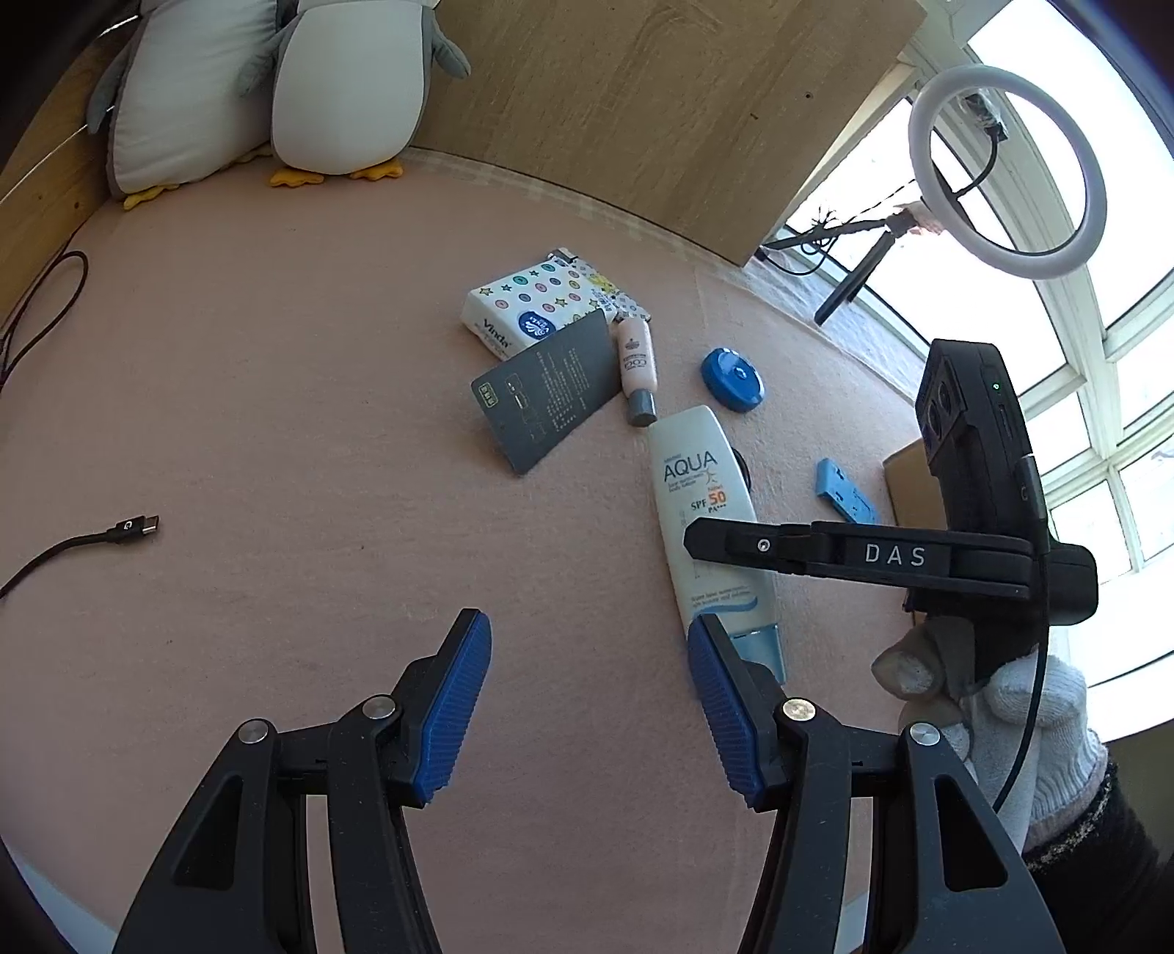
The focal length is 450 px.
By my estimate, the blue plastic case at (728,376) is 28.6 cm from the camera.
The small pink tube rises 1.9 cm from the tabletop.
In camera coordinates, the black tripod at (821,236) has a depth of 43.0 cm.
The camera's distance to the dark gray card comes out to 20.7 cm.
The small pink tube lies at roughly 24.4 cm from the camera.
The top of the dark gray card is 2.4 cm above the tabletop.
